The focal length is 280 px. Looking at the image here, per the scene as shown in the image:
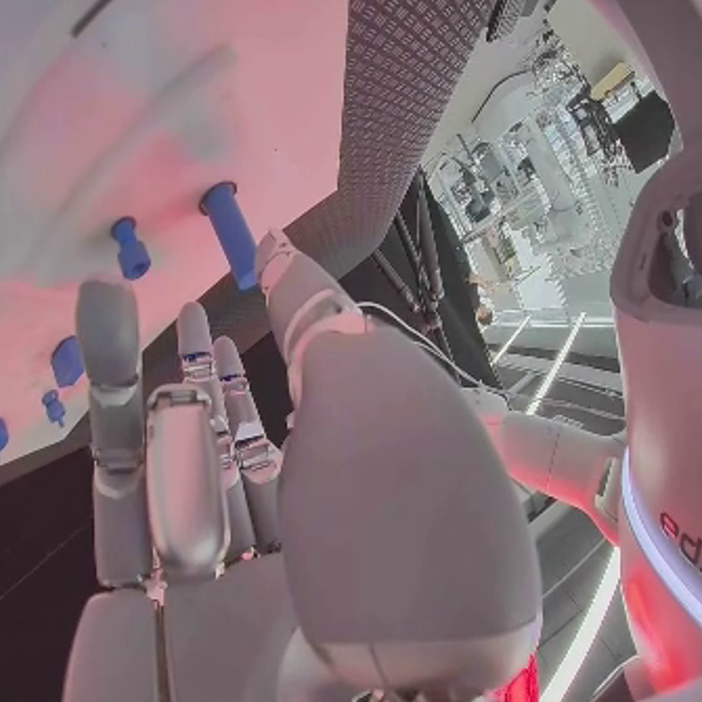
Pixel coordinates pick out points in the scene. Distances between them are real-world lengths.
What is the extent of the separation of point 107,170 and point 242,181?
8.0 cm

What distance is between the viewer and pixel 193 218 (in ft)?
0.44

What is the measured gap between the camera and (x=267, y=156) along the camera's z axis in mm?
141

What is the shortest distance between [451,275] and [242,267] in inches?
60.30

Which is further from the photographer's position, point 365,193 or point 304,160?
point 365,193

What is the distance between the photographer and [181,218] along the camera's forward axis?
4.97 inches

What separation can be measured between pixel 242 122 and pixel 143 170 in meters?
0.05

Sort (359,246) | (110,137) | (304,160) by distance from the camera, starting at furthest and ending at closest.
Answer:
(359,246) > (304,160) > (110,137)

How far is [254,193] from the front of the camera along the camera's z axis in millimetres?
162

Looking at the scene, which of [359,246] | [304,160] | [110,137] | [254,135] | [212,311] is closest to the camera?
[110,137]

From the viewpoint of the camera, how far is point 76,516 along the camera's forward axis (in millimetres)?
500

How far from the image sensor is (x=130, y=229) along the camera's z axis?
0.09 m

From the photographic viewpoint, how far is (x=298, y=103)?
0.404 feet

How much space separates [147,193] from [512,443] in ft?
1.62

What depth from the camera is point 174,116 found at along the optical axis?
0.252 feet

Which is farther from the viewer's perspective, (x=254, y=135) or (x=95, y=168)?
(x=254, y=135)

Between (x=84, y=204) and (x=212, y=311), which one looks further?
(x=212, y=311)

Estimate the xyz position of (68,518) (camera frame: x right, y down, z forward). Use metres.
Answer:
(-0.797, 0.373, 0.478)

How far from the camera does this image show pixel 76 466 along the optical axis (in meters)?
0.56

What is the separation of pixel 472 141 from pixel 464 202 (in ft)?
1.81

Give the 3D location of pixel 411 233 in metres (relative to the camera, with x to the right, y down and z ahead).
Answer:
(0.165, -0.250, 0.732)

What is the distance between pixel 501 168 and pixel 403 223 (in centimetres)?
291.1

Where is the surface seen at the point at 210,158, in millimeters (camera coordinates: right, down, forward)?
(-61, -73, 109)
